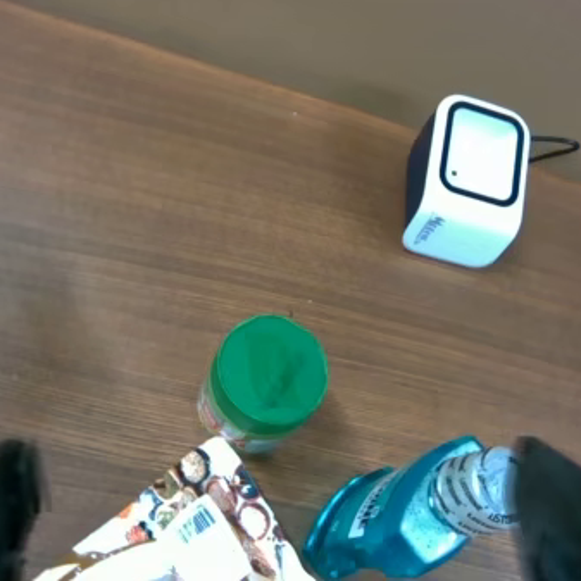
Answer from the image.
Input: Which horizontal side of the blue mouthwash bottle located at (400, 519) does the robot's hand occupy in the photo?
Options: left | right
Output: left
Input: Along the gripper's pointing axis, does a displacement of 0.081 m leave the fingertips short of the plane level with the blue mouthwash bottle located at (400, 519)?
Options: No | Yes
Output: Yes
